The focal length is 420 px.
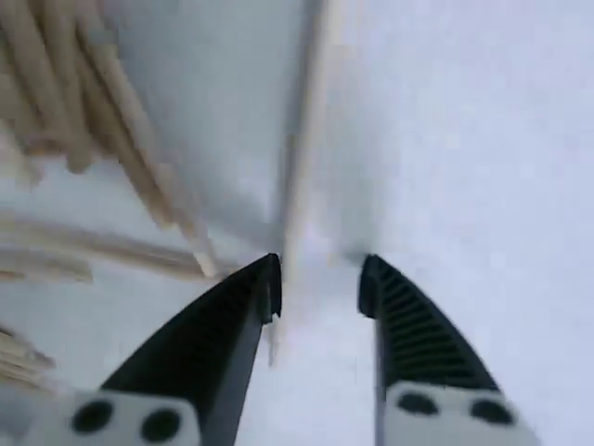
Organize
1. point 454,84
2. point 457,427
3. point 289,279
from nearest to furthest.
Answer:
point 457,427 → point 454,84 → point 289,279

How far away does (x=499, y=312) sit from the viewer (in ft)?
0.461

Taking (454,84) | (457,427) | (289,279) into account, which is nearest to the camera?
(457,427)

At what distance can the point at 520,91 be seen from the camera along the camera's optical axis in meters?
0.105

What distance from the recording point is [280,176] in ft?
0.410

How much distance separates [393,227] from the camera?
128 mm

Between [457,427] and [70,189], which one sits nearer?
[457,427]

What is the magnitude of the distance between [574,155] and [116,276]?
15.1 centimetres

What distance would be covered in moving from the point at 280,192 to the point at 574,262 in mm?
92

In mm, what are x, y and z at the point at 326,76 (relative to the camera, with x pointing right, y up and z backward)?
(5, 38, -108)

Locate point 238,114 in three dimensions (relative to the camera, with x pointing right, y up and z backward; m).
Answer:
(-0.019, 0.030, -0.115)

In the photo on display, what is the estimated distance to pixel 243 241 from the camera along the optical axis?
0.138 meters

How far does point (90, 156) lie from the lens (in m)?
0.122

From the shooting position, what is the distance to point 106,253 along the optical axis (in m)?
0.147

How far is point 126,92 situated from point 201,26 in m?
0.028

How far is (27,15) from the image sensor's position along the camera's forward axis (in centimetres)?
10.2

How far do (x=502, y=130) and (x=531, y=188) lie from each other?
0.020m

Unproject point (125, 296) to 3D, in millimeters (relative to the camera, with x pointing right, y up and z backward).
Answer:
(-68, -28, -158)

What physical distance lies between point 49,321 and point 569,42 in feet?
0.651

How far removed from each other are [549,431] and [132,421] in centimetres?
16.8

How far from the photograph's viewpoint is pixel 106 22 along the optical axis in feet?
0.352

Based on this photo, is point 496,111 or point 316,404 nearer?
point 496,111

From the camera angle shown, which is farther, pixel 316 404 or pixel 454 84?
pixel 316 404
